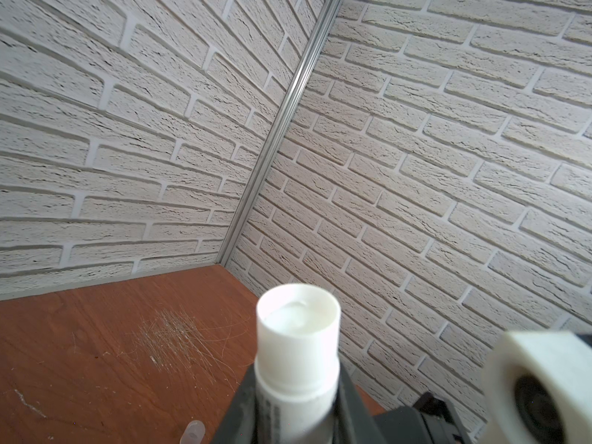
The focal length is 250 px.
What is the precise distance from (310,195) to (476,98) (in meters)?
0.427

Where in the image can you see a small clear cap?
[192, 430]

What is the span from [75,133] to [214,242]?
44.7 centimetres

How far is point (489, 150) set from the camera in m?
0.535

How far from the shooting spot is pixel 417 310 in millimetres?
596

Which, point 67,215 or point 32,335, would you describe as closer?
point 32,335

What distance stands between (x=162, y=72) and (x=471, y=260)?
2.342 ft

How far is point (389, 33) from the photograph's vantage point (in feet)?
2.076

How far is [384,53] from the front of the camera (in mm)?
637

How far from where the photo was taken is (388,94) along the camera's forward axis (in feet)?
2.068

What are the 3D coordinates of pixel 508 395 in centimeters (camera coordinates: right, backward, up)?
(7.4, -8.4, -5.6)

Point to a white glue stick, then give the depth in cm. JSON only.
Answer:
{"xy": [298, 346], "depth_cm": 6.2}

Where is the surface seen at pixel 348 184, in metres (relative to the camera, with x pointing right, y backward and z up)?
(0.141, -0.673, 0.091)

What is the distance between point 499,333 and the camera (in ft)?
1.725

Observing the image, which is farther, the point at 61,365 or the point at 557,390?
the point at 61,365

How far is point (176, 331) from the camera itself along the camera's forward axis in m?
0.483

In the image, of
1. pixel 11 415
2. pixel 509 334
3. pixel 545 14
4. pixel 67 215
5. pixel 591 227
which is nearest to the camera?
pixel 509 334

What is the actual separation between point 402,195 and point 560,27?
39.8cm

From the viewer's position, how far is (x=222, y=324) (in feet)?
1.842
